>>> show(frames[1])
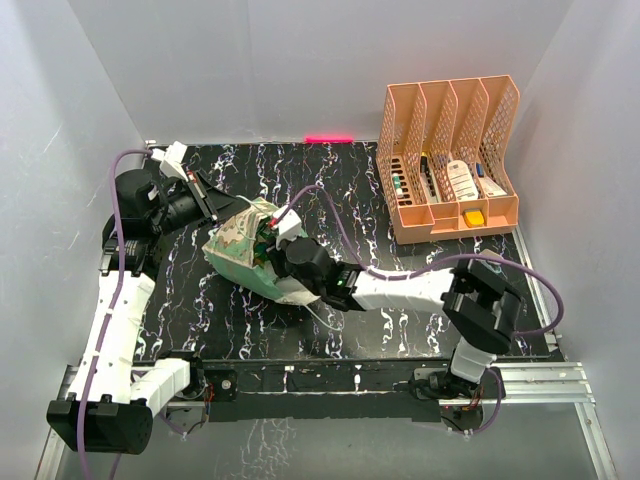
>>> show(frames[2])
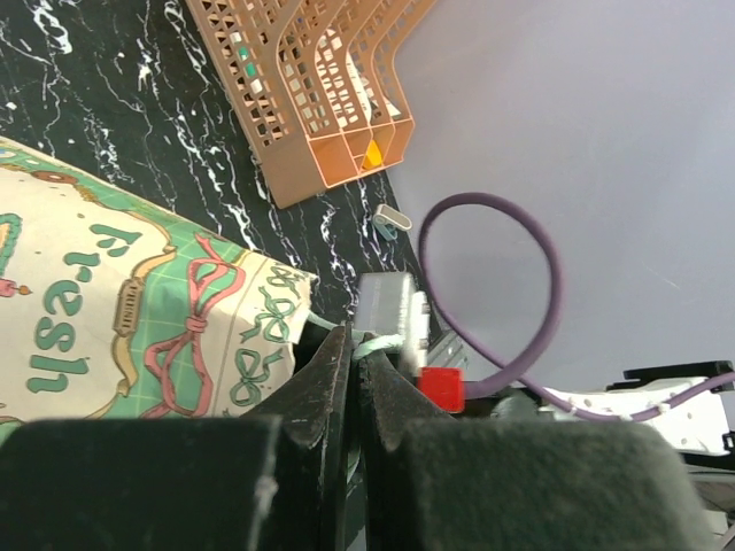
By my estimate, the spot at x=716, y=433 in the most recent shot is 0.37 m from the camera.
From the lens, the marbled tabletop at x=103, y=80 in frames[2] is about 0.45 m away.
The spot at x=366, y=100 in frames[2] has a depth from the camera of 0.73 m.
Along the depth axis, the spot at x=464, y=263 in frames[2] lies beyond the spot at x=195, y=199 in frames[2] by 0.38 m.
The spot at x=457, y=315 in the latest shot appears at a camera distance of 0.93 m.
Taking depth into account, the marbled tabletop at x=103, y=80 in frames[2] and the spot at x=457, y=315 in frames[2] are 0.72 m apart.
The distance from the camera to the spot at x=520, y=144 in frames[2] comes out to 0.77 m.
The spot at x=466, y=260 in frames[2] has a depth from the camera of 0.88 m.
